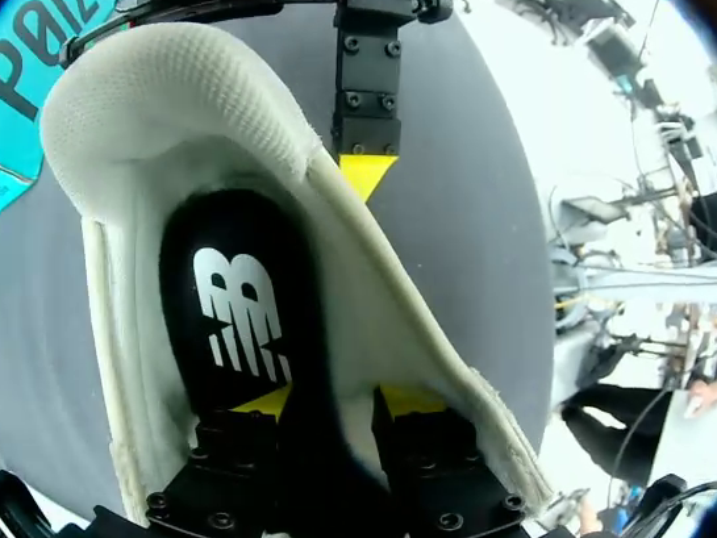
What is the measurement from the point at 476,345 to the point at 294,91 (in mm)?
188

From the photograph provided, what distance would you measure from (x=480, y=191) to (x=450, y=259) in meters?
0.052

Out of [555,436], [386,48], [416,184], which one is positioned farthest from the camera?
[555,436]

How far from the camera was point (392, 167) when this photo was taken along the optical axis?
14.8cm

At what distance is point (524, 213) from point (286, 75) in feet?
0.595

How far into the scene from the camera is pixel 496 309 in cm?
15.5

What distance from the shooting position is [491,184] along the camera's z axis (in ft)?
0.531

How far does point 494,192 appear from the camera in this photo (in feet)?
0.530

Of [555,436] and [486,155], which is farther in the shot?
[555,436]

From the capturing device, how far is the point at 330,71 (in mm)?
147

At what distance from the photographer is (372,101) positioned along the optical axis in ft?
0.264

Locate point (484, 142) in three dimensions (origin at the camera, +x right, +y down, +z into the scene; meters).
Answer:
(0.088, -0.088, 0.165)

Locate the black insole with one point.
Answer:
(238,300)

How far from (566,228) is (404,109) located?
852mm

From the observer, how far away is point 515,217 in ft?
0.538

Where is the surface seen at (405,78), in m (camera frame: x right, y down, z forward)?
(0.035, -0.132, 0.157)

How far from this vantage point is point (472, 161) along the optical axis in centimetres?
16.0

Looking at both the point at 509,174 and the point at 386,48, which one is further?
the point at 509,174
